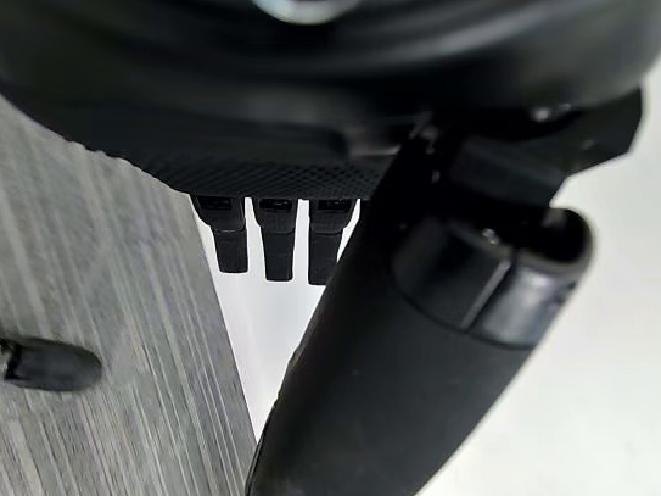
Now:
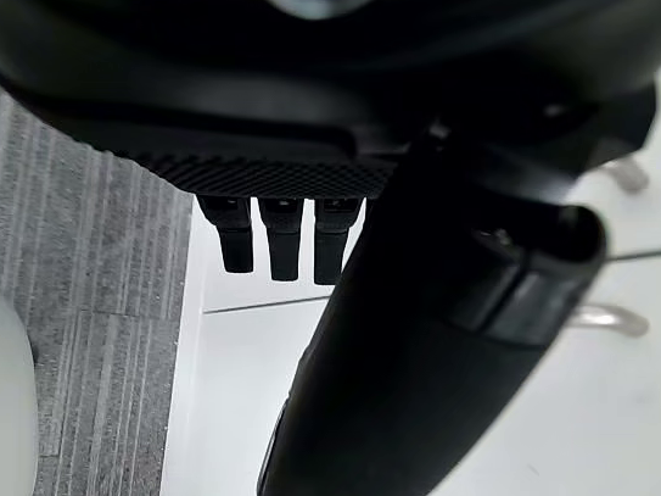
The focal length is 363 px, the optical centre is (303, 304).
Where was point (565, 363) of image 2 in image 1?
hidden
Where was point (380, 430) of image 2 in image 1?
on the gripper
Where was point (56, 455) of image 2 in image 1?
[149, 370]
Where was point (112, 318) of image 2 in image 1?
[144, 245]
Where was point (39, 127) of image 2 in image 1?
hidden
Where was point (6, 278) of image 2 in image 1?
[38, 232]
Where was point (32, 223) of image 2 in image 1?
[35, 174]
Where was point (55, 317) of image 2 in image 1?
[96, 257]
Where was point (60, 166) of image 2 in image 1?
hidden
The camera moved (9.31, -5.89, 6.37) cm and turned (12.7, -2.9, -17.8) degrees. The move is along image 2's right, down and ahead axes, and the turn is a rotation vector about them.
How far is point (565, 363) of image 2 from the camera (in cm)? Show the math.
Same point in image 1: hidden, so can't triangulate
Estimated depth ≈ 17.4 cm
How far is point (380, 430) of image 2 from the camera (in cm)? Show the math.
Same point in image 1: it moves with the camera, so can't triangulate
Estimated depth ≈ 6.4 cm
